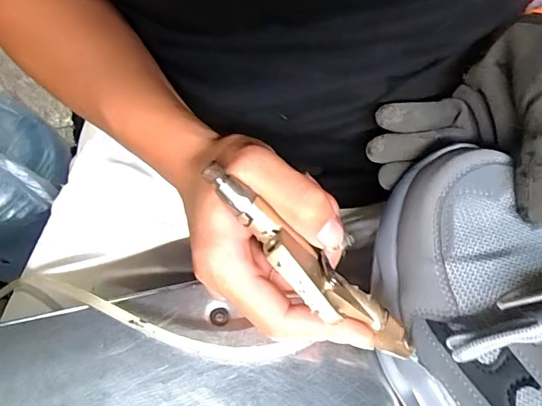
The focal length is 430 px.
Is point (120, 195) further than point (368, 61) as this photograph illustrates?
Yes

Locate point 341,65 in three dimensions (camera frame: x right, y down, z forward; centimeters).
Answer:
(4.5, -8.8, 27.4)

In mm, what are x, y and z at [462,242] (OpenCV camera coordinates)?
(95, 20, 212)

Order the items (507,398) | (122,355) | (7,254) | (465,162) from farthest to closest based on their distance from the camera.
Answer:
(7,254) → (122,355) → (465,162) → (507,398)

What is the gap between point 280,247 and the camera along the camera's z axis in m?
0.178

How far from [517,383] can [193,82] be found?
0.252 metres

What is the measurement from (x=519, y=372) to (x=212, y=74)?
241 millimetres

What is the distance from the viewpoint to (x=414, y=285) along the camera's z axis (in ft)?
0.728

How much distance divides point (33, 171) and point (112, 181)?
1.222 feet

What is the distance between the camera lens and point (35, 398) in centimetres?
23.7

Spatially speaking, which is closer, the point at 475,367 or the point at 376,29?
the point at 475,367

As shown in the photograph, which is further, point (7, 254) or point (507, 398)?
point (7, 254)

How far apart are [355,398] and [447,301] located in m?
0.085

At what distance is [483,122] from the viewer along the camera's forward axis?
10.50 inches

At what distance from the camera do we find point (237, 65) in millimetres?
284

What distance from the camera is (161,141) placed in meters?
0.242

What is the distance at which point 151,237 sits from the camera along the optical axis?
0.361 m

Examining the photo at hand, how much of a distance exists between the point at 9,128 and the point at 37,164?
74 mm

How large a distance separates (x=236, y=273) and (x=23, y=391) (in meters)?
0.149

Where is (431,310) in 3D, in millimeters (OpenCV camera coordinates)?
(79, 53, 209)

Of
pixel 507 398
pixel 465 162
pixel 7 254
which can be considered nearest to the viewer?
pixel 507 398

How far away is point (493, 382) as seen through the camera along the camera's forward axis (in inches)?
7.36

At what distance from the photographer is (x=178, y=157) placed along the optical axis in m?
0.239
